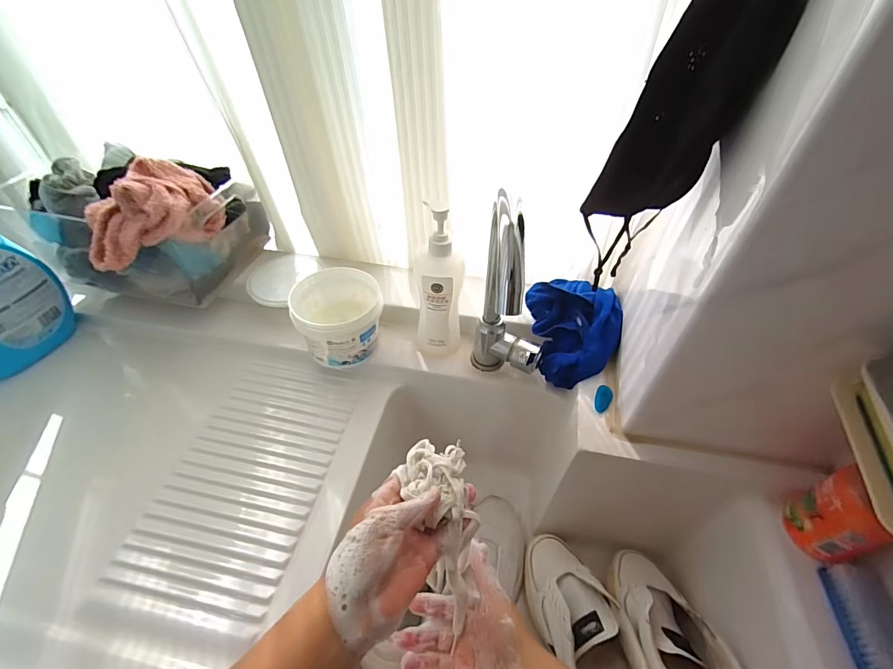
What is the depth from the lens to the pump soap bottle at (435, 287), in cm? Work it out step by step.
Opposite edges: (438, 204), (438, 355)
Actual size across the line of sight ≈ 20.0 cm
Apparent size = 355 − 204 = 151 px
Focal length ≈ 420 px
Distance from the camera = focal length × actual size ÷ apparent size = 420 × 20.0 ÷ 151 = 55.6 cm
